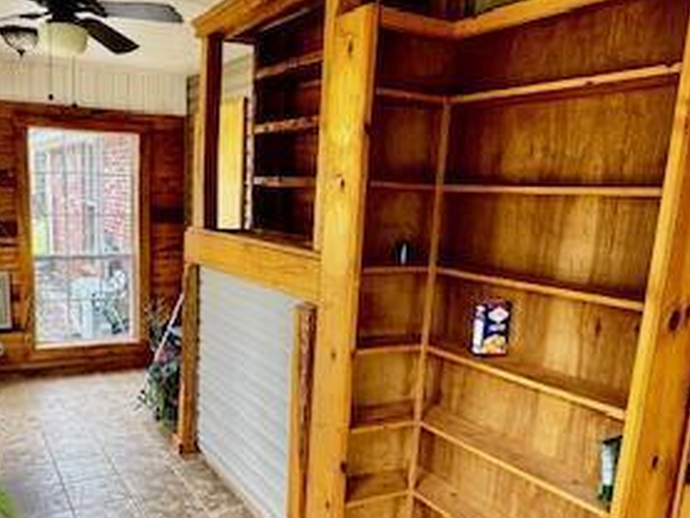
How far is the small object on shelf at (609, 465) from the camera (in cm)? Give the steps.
Opposite edges: (613, 435), (603, 505)
Actual span ≈ 21.7 cm
Span in the image = √((613 − 603)² + (505 − 435)²) = 71 px
Focal length ≈ 630 px
Depth = focal length × actual span / span in the image = 630 × 21.7 / 71 = 192.5 cm
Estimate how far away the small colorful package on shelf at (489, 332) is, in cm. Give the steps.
Opposite edges: (491, 299), (491, 357)
Actual span ≈ 21.4 cm
Span in the image = 357 − 299 = 58 px
Depth = focal length × actual span / span in the image = 630 × 21.4 / 58 = 232.4 cm
